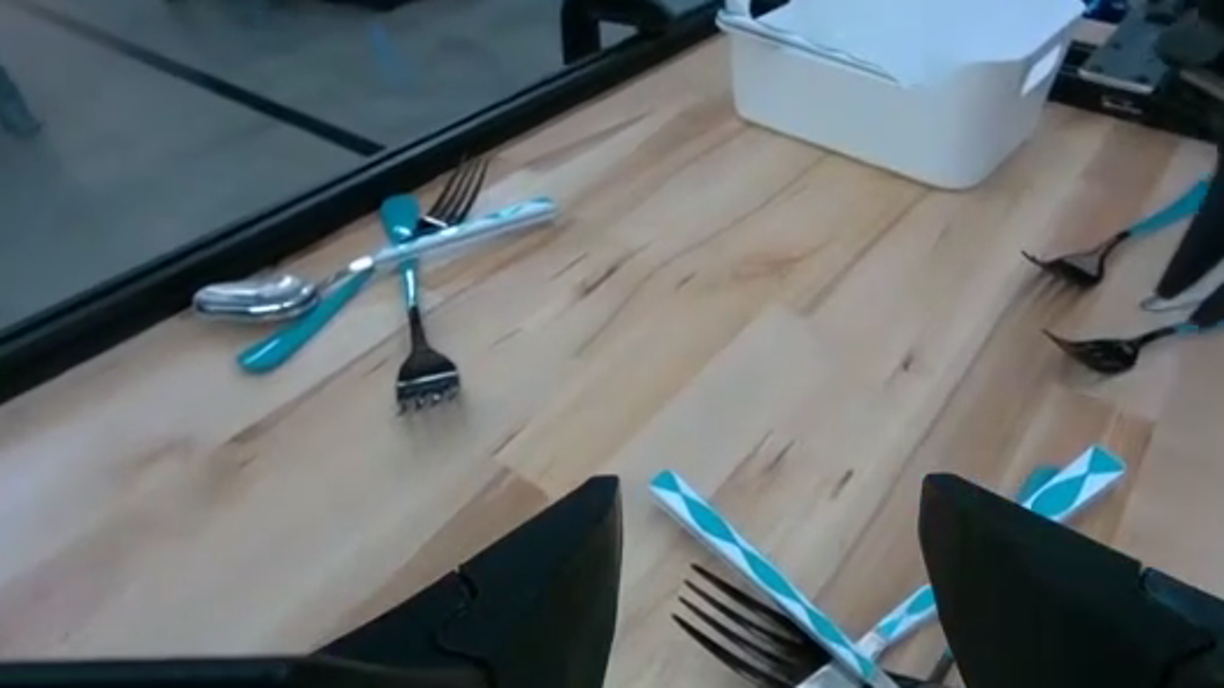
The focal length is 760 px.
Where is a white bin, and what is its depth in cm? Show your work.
Pixel: (886, 105)
Edge pixels: (717, 19), (1044, 100)
Apparent span = √((1044 − 717)² + (100 − 19)²) = 337 px
True span ≈ 20.6 cm
Depth = focal length × true span ÷ apparent span = 760 × 20.6 ÷ 337 = 46.5 cm
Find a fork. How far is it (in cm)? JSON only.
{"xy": [426, 373], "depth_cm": 33.0}
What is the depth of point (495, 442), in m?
0.307
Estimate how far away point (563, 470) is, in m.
0.297
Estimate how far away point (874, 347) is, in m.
0.350
